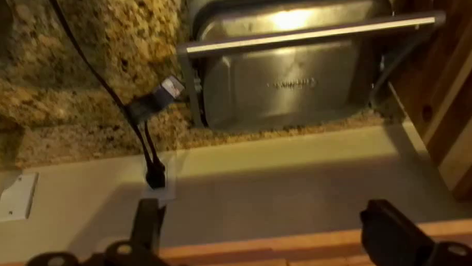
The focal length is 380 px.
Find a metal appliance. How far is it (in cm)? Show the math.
Location: (285, 67)
Opposite edges: (180, 63), (398, 63)
Apparent span = 398 − 180 = 218 px
Physical span ≈ 33.1 cm
Depth = focal length × physical span / apparent span = 380 × 33.1 / 218 = 57.7 cm
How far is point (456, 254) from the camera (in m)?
0.11
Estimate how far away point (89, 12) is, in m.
0.67
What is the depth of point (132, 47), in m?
0.72
